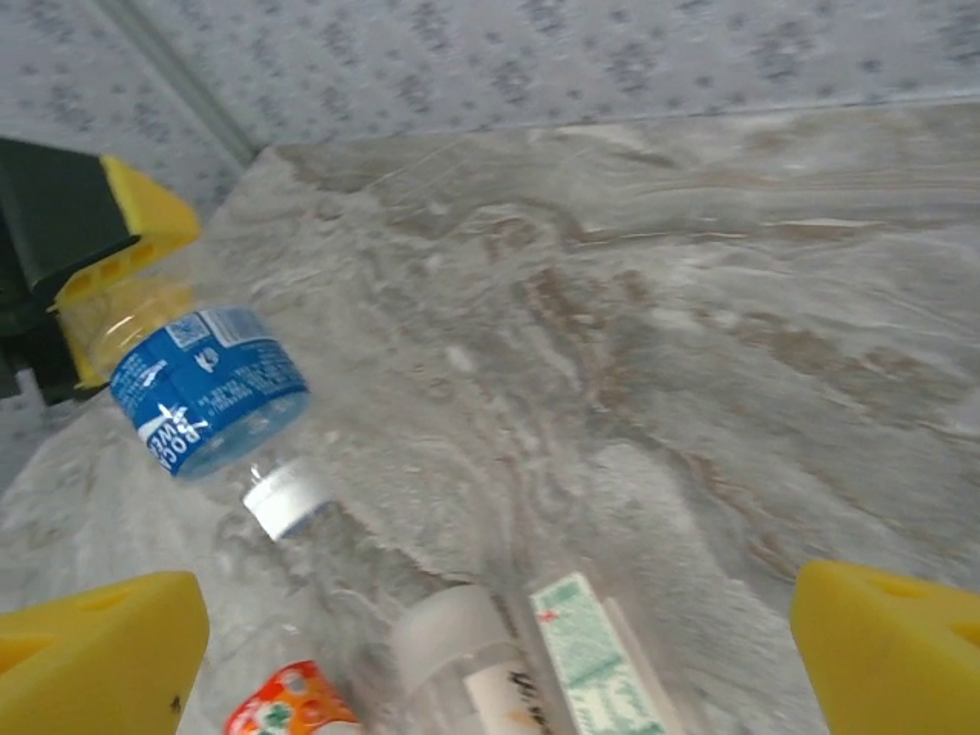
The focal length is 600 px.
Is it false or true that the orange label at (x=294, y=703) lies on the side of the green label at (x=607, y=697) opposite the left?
False
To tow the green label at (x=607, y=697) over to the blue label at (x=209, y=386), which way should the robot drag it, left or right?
Left
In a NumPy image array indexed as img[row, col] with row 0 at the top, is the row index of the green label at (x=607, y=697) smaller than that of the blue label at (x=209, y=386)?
No
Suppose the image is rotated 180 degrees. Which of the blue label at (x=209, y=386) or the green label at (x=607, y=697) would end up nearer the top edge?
The green label
